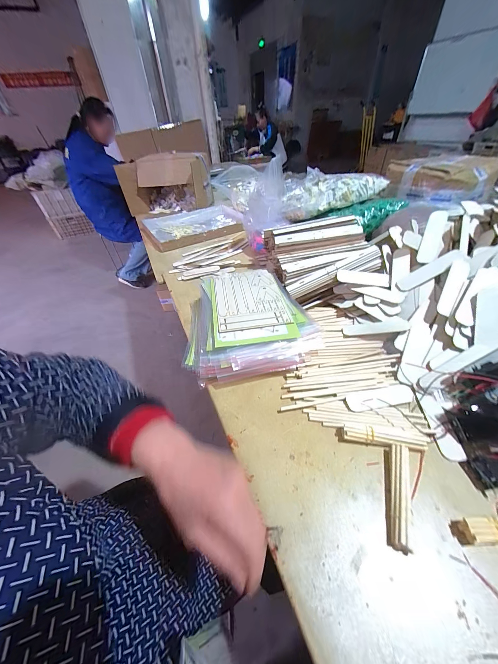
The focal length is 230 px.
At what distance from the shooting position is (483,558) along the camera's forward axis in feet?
0.743

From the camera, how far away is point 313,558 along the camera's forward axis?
0.764 ft

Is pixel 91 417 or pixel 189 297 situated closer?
pixel 91 417

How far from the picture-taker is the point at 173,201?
116.5cm

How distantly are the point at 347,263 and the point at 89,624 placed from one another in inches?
21.78

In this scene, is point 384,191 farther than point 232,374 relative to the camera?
Yes

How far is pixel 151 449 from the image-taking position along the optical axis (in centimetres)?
24.1

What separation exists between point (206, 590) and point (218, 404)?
280 mm

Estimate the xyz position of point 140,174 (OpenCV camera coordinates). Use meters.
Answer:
(-0.471, -0.682, 1.003)

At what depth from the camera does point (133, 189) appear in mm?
1079

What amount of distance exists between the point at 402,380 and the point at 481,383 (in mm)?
92

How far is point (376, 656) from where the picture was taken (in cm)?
18.9

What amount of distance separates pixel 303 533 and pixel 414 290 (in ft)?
1.360

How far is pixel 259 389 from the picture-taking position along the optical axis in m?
0.384

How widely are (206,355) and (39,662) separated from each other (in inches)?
11.38

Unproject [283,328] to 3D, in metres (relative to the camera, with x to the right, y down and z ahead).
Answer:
(0.059, -0.006, 0.393)

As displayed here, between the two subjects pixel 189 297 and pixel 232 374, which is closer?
pixel 232 374

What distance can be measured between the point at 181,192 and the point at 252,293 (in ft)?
3.454

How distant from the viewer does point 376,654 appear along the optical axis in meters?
0.190

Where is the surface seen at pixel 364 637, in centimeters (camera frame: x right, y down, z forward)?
(9.9, 26.1, 19.7)

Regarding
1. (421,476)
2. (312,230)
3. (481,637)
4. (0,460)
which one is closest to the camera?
(0,460)

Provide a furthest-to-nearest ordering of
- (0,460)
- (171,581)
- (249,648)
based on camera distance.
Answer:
(249,648), (171,581), (0,460)

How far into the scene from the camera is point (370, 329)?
40.8cm
